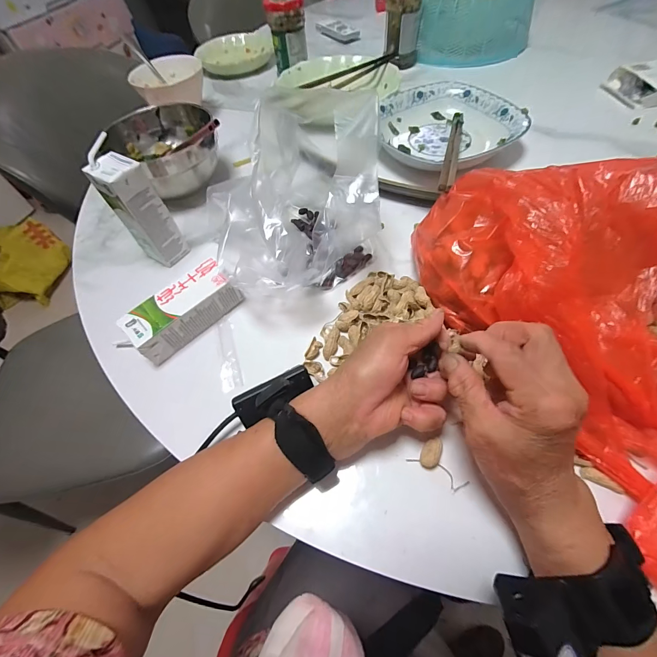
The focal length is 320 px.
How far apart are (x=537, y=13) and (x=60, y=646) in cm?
120.4

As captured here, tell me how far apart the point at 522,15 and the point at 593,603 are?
2.680 ft

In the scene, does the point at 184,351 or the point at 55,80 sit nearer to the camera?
the point at 184,351

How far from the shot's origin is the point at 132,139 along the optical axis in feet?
1.590

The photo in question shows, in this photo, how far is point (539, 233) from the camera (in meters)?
0.224

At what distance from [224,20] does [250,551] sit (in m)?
1.595

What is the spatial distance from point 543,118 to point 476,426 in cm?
53.4

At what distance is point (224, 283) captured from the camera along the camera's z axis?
13.42 inches

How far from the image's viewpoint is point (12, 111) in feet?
2.295

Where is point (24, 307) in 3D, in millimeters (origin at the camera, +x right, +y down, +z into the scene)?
(-1364, -94, 1443)

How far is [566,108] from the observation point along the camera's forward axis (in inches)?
19.63

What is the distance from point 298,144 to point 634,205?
386 millimetres

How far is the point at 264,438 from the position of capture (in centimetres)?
23.3

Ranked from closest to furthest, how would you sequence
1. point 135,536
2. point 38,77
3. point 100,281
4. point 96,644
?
point 96,644 < point 135,536 < point 100,281 < point 38,77

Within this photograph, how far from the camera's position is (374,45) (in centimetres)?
69.2

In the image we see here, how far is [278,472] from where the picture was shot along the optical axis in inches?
8.95

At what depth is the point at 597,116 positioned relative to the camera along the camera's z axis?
47.5cm

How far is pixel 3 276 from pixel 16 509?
1147 mm

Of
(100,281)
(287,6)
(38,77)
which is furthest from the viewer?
(38,77)

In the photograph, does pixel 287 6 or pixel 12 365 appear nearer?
pixel 287 6

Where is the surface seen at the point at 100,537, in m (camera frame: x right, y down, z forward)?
(-0.146, 0.134, 0.206)

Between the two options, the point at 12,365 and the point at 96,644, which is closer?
the point at 96,644

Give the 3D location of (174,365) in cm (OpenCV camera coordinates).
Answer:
(-16.0, 3.9, 33.6)
